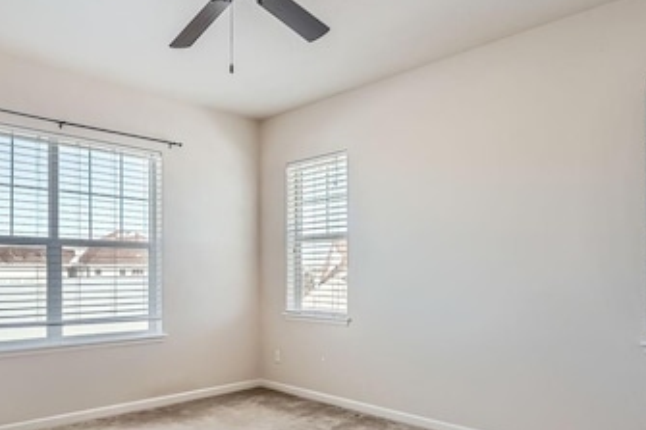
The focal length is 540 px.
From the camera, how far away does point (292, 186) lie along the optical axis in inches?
201

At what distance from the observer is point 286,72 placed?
13.7 feet

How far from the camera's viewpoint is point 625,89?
3.35m

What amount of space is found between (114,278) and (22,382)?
41.4 inches

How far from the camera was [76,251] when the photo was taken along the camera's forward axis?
3900 mm

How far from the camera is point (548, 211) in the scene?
357cm

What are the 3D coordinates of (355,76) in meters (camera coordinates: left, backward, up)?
(-0.21, -4.36, 1.05)

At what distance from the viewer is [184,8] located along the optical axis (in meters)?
3.07

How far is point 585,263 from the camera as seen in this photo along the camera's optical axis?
3.41 meters

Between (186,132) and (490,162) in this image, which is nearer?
(490,162)

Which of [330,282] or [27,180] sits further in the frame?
[330,282]

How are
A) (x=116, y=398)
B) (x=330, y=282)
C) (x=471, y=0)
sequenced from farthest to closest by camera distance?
(x=330, y=282) → (x=116, y=398) → (x=471, y=0)

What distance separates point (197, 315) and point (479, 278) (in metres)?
2.36

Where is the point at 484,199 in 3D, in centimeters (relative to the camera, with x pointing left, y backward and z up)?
(-104, -385, 9)

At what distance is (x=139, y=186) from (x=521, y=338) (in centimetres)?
307

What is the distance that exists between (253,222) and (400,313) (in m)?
1.79

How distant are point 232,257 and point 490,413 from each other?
8.36 ft

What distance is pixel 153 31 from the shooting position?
131 inches

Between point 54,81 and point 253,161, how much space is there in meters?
2.02

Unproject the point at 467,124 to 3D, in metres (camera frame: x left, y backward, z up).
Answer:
(-0.95, -3.97, 0.60)

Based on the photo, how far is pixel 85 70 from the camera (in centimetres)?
390

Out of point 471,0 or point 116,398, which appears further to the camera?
point 116,398

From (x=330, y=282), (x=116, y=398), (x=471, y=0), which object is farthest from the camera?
(x=330, y=282)
